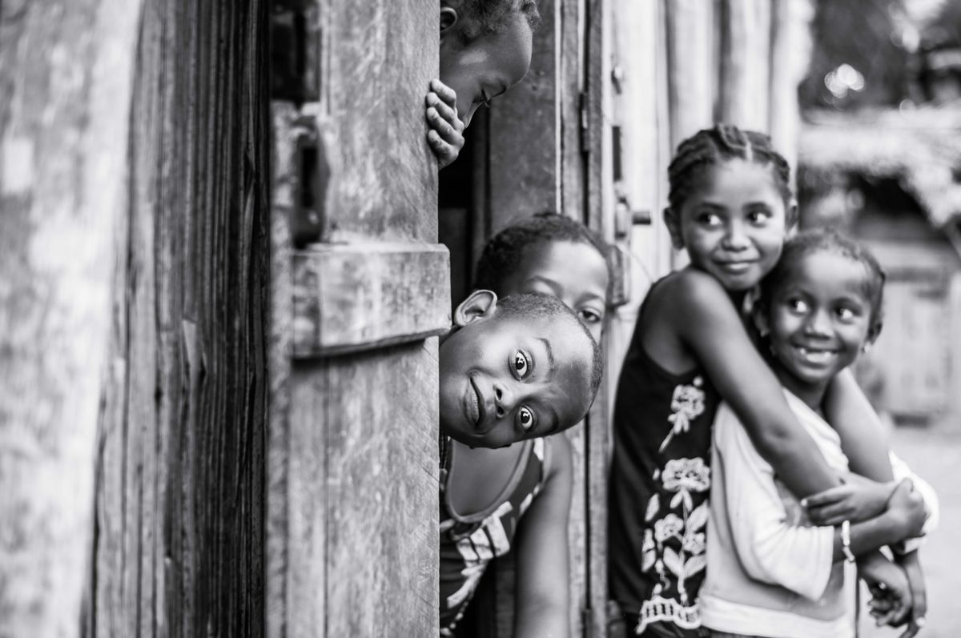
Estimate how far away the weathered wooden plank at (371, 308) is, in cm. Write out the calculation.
Opposite edges: (293, 302), (451, 302)
Actual span ≈ 17.2 cm
Apparent span = 451 − 293 = 158 px
Focal length ≈ 1050 px
Depth = focal length × actual span ÷ apparent span = 1050 × 17.2 ÷ 158 = 114.3 cm
